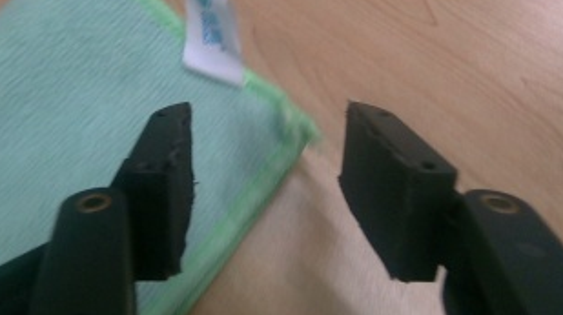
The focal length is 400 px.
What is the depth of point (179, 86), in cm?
15.3
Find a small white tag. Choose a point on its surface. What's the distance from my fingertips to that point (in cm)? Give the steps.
Where the fingertips would meet: pixel (265, 133), depth ≈ 11.2 cm
Small white tag: pixel (212, 48), depth ≈ 15.8 cm
Ahead = object depth - fingertip depth = 15.8 - 11.2 = 4.6 cm
Right of the fingertips ≈ -1.8 cm
Down from the fingertips ≈ -3.1 cm
Total distance = sqrt(ahead^2 + right^2 + down^2) = sqrt(4.6^2 + (-1.8)^2 + (-3.1)^2) = 5.8 cm
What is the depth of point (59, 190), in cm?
13.7
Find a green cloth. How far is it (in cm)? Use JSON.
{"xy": [11, 133], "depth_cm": 14.7}
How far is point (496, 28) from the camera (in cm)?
16.1
